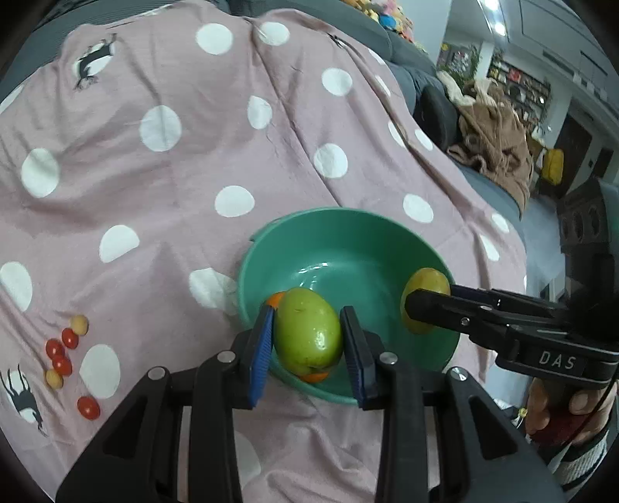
[request] How far into the scene is the green bowl at (348, 240), counting from the camera (inches)?
[reply] 11.4in.
[request] If you measured from the camera, would the brown blanket at (491, 143) or the green fruit at (308, 335) be closer?
[reply] The green fruit.
[request] Camera-to-point at (118, 182) range (inches)?
[reply] 9.5in.
[request] Work out whether the point at (355, 70) or the point at (306, 233) is the more distant one.
[reply] The point at (355, 70).
[request] Can you tell if the point at (329, 344) is closer to the camera than the point at (408, 426)? Write 1 for yes and 0 for no.
[reply] 0
[request] Find the distance between the point at (306, 266) and the camera. Give it in inches.
[reply] 11.3in.
[request] Where along the depth axis is the point at (503, 267), counting from the camera (inches)?
[reply] 14.3in.
